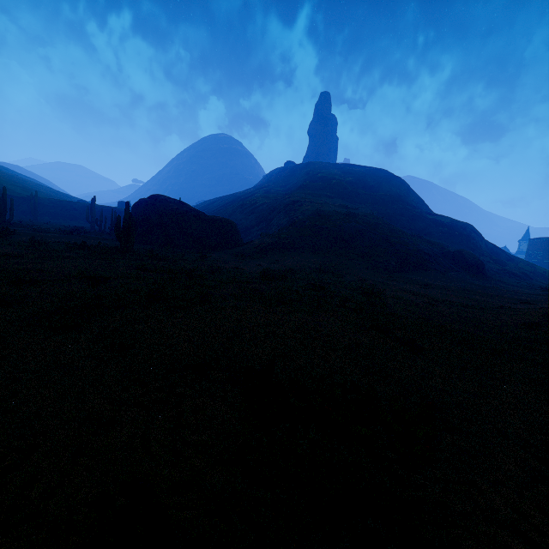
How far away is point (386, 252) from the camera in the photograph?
93.7ft

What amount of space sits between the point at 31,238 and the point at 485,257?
190 ft

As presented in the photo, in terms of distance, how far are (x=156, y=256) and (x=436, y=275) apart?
25485 mm

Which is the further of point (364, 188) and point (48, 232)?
point (364, 188)

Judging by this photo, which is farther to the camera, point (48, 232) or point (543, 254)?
point (543, 254)

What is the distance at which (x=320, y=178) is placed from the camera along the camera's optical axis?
2505 inches

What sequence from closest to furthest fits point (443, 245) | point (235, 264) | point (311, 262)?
point (235, 264), point (311, 262), point (443, 245)

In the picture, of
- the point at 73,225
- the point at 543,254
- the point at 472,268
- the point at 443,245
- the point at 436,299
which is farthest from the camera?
the point at 543,254

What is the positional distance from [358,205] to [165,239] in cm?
3992

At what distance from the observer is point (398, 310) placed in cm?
991

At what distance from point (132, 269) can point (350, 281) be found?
11.8 meters

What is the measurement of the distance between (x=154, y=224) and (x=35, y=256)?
13923mm

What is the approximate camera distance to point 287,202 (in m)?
44.6

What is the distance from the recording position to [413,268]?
90.9ft

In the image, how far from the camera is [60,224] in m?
44.6

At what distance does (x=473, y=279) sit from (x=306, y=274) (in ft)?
74.9

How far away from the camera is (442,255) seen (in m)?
33.5

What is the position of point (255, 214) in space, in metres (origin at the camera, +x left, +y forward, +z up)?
(3.41, 48.44, 10.52)

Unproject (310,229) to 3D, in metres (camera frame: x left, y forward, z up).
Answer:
(-3.88, 29.25, 4.80)

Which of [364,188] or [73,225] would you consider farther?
[364,188]

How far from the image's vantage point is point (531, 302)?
55.3 ft

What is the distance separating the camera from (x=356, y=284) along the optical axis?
14.6 m

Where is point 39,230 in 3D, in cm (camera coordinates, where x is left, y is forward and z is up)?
(2084, 2430, 391)
